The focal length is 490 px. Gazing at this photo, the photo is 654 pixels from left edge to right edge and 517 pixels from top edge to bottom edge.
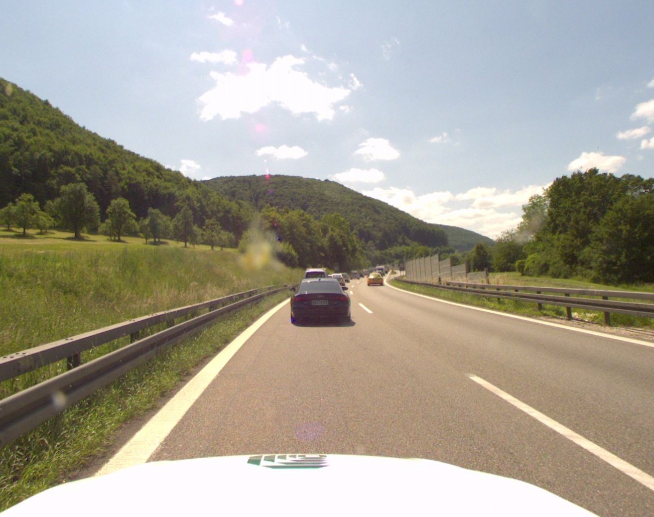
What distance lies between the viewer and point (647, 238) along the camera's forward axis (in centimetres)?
5464

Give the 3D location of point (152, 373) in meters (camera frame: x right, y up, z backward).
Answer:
(-2.31, -1.50, -6.18)

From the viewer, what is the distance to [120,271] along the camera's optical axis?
20093 millimetres

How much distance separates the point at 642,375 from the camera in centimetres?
748

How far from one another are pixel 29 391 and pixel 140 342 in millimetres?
2638

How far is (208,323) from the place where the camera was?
417 inches

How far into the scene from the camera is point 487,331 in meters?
13.0

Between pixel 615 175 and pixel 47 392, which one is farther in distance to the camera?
pixel 615 175

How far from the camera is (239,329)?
42.3 feet

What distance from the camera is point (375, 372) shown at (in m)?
7.54

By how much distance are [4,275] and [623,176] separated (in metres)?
79.9

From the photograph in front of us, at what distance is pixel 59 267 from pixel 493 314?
624 inches

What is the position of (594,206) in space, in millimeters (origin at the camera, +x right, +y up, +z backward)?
(36376, 6969, -71206)

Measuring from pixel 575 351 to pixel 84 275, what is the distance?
1589 centimetres

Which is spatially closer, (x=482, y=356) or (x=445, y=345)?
(x=482, y=356)

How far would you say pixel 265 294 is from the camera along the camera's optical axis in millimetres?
23111

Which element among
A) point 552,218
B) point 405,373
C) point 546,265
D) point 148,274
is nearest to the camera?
point 405,373

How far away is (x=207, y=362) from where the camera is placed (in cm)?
838

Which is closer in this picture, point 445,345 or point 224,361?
point 224,361

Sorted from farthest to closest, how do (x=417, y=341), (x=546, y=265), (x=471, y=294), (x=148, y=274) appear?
(x=546, y=265) → (x=471, y=294) → (x=148, y=274) → (x=417, y=341)

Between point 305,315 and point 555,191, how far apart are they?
250ft

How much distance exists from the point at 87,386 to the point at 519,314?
15.7m

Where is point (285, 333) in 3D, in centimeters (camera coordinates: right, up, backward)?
(-114, -194, -1268)
